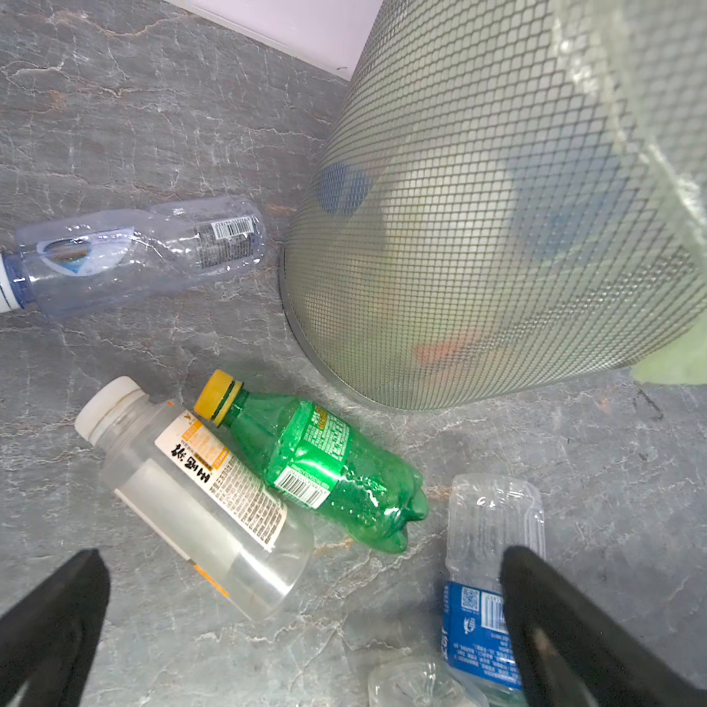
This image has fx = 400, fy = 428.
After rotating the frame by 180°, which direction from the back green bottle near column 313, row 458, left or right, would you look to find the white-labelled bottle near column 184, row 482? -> Right.
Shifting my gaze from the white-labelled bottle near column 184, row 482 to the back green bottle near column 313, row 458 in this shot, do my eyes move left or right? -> Right.
